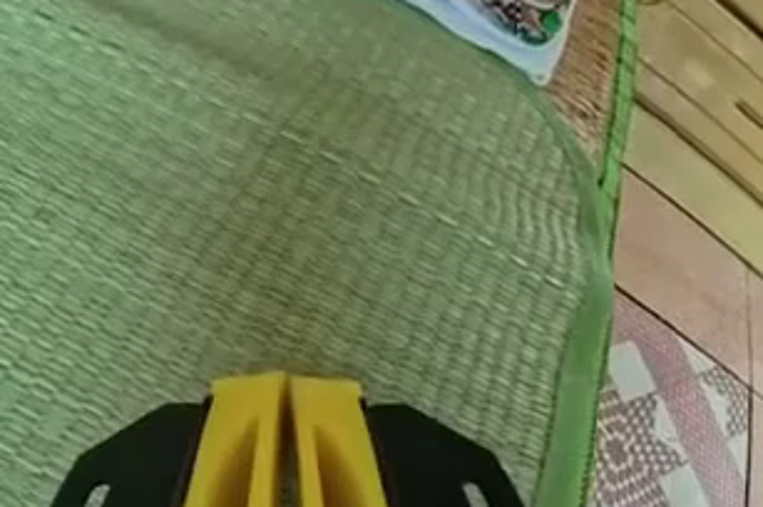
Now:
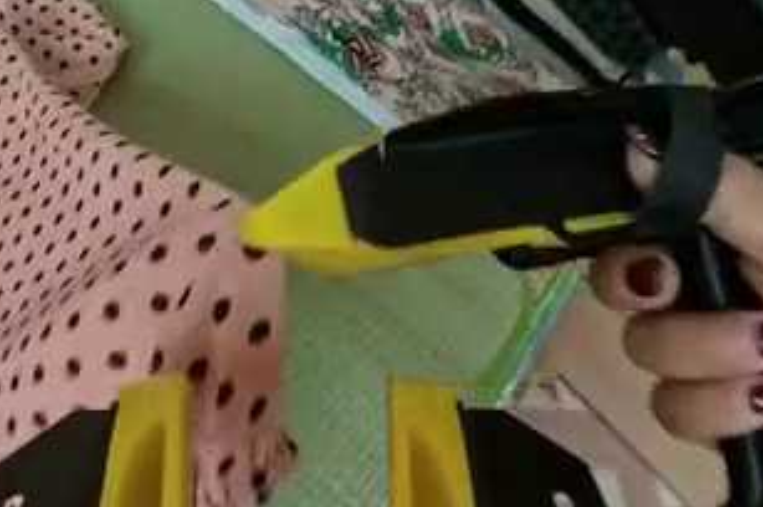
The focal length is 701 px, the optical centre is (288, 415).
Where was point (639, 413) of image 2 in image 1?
[648, 271]
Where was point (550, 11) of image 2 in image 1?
out of view
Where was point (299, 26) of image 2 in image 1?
out of view
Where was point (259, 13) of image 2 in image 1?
out of view
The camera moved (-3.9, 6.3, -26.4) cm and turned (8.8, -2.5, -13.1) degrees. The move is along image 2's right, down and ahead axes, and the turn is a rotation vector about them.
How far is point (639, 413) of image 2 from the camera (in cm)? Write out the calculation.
Same point in image 1: (648, 271)
Lens distortion: too large to triangulate
Depth by eye ≈ 136.4 cm
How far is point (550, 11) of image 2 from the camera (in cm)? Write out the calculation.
Same point in image 1: out of view, so can't triangulate
Depth by eye ≈ 74.4 cm
